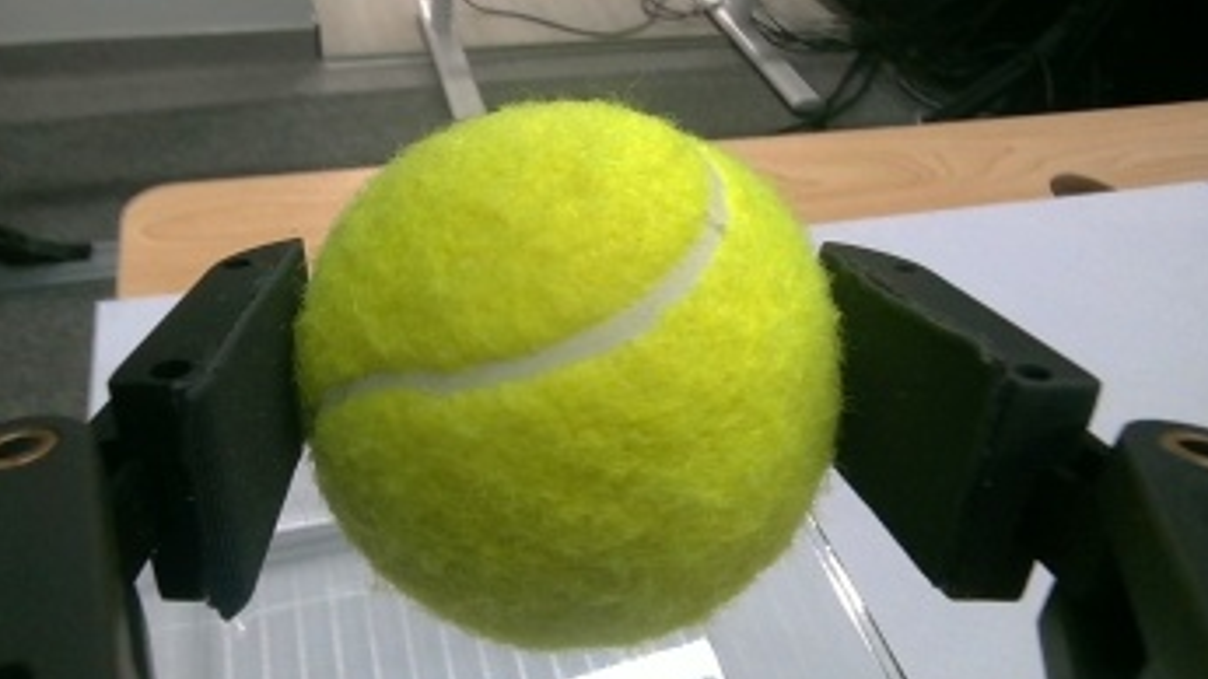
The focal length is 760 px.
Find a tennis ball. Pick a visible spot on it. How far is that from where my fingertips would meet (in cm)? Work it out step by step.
Where the fingertips would meet: at (544, 327), depth ~ 10.8 cm
Tennis ball: at (568, 376), depth ~ 7.8 cm
Ahead = object depth - fingertip depth = 7.8 - 10.8 = -3.0 cm
Right of the fingertips ~ 0.1 cm
Down from the fingertips ~ 0.6 cm
Total distance = sqrt(ahead**2 + right**2 + down**2) = sqrt((-3.0)**2 + 0.1**2 + 0.6**2) = 3.1 cm
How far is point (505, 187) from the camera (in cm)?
8.3
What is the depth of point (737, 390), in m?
0.080
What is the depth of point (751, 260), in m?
0.084
